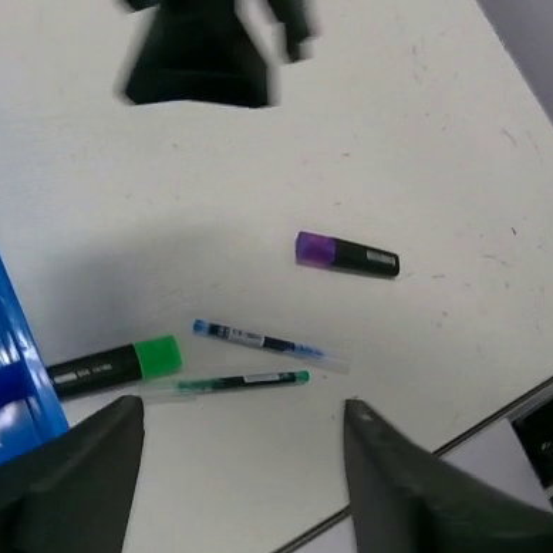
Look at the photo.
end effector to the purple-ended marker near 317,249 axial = 300 mm
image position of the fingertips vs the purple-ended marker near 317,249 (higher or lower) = Lower
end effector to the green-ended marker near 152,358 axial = 171 mm
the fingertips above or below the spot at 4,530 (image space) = Above
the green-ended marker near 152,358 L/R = Left
